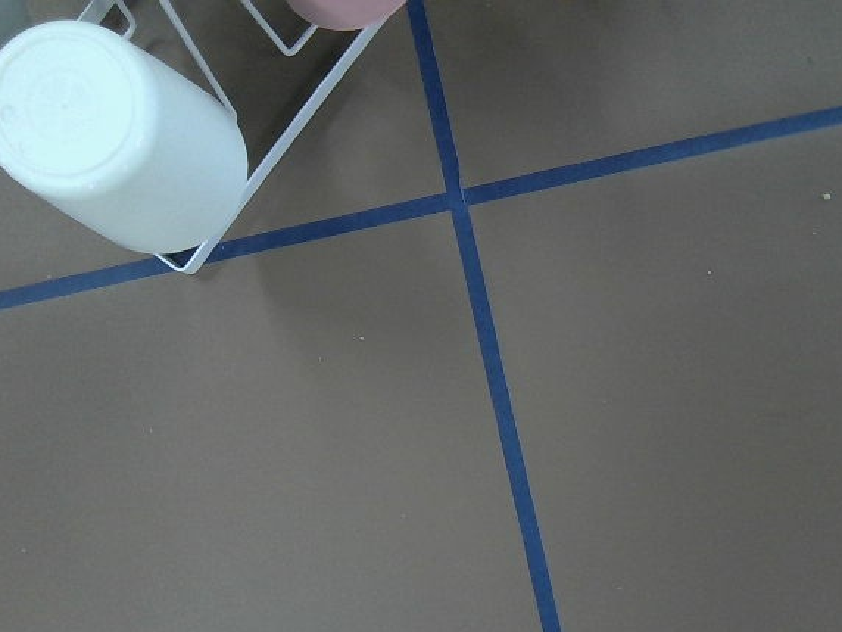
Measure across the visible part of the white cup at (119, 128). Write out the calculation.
Physical span: about 6.2 cm
Edge pixels: (66, 213), (161, 62)
Apparent span = sqrt((161 - 66)^2 + (213 - 62)^2) = 178 px
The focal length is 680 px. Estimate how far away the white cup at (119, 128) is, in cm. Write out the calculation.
Distance = focal length * physical span / apparent span = 680 * 6.2 / 178 = 23.7 cm
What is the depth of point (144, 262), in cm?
38.1
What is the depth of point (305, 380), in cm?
38.0
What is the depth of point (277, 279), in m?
0.38
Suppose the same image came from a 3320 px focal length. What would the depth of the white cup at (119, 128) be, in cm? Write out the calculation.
Distance = focal length * physical span / apparent span = 3320 * 6.2 / 178 = 115.6 cm
